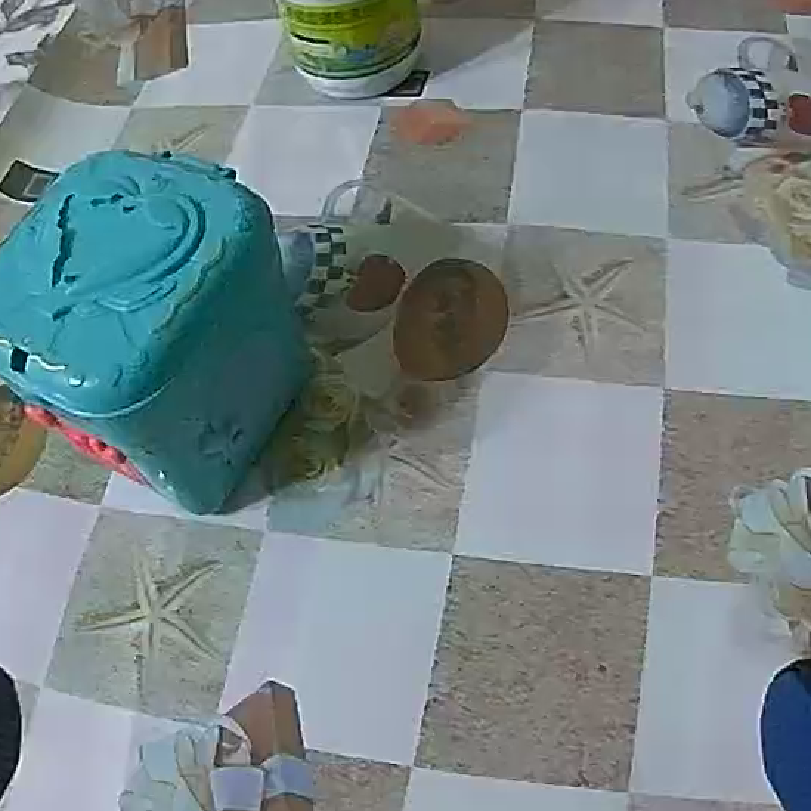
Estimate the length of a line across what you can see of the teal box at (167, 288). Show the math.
Physical size: about 8.2 cm
Edge pixels: (75, 427), (238, 183)
Apparent size = sqrt((238 - 75)^2 + (427 - 183)^2) = 293 px
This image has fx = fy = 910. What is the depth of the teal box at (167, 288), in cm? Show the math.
Distance from the camera = focal length * physical size / apparent size = 910 * 8.2 / 293 = 25.5 cm
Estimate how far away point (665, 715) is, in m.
0.24
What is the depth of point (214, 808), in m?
0.25
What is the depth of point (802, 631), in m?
0.25
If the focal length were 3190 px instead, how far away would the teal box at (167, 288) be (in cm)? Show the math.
Distance from the camera = focal length * physical size / apparent size = 3190 * 8.2 / 293 = 89.3 cm
